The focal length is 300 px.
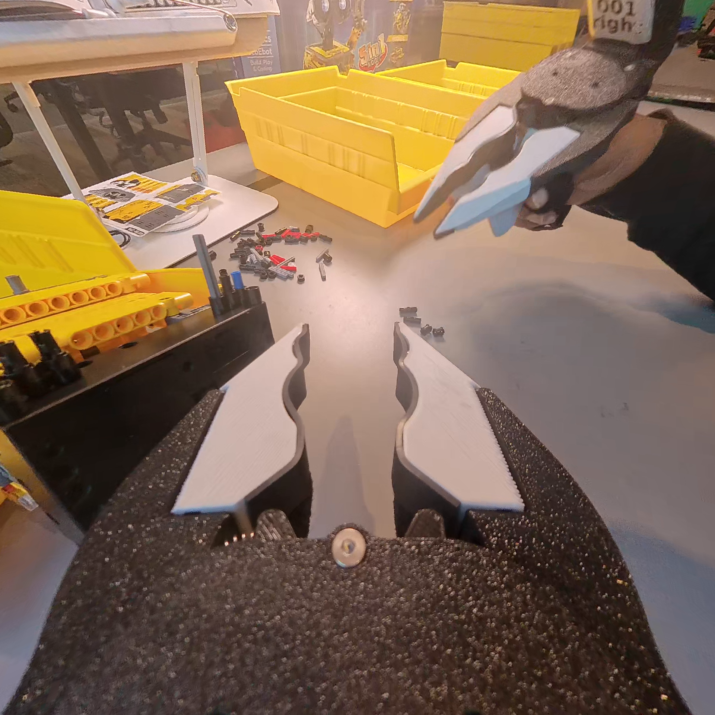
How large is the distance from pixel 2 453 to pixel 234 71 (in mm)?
636

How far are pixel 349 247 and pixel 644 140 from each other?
0.856 ft

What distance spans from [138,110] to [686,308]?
2.569 meters

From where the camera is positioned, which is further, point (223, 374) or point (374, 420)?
point (374, 420)

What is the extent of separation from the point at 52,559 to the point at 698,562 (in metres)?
0.345

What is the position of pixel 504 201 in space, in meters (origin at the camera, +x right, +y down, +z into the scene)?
(0.098, -0.104, 0.201)

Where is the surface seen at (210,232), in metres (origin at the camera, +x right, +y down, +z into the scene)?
(-0.171, -0.146, 0.351)

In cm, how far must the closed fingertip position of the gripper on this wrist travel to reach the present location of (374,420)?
8.4

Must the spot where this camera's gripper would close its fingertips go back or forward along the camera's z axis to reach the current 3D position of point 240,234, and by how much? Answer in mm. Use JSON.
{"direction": "forward", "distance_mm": 201}

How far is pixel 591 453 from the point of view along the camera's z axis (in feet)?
0.660

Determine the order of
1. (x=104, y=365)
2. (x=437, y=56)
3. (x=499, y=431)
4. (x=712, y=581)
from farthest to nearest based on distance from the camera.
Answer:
(x=437, y=56)
(x=712, y=581)
(x=104, y=365)
(x=499, y=431)

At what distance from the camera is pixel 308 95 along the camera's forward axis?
0.481m

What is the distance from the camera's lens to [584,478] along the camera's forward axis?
0.627 ft

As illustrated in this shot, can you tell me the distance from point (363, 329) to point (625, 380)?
0.707 ft

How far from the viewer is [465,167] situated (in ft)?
0.709

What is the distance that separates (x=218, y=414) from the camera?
84 mm

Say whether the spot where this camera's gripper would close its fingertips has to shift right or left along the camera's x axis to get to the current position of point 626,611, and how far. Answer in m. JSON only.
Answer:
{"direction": "right", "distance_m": 0.043}

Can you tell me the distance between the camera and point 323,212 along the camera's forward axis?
0.398 metres

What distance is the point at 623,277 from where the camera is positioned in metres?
0.326

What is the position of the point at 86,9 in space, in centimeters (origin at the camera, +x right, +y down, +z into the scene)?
(-18.6, -23.9, 20.6)

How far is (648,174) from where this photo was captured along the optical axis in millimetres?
248

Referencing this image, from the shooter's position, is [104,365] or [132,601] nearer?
[132,601]

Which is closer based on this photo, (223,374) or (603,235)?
(223,374)

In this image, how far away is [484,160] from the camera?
0.735ft

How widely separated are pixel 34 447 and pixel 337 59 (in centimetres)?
69.3

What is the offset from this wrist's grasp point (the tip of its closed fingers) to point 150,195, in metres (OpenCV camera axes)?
(-0.270, -0.197, 0.239)

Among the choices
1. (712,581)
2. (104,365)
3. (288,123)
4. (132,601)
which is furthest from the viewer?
(288,123)
